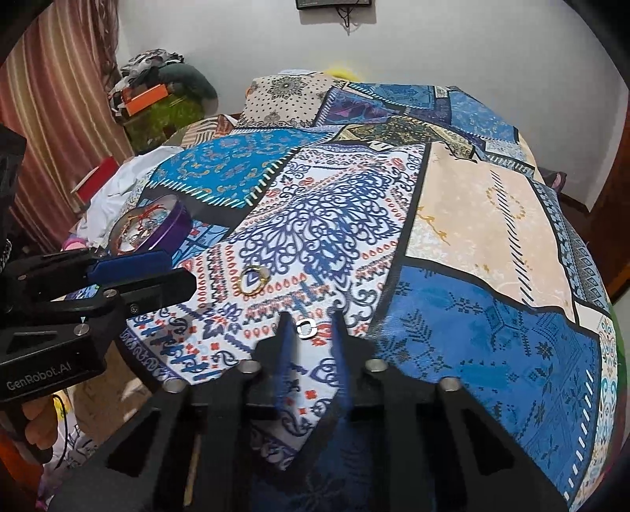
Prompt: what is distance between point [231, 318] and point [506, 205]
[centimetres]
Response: 28 cm.

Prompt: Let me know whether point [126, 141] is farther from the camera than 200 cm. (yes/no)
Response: No.

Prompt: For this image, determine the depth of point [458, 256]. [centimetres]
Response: 13 cm.

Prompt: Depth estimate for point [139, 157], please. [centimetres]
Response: 76 cm.

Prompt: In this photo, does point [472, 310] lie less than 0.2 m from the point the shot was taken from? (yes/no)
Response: Yes.

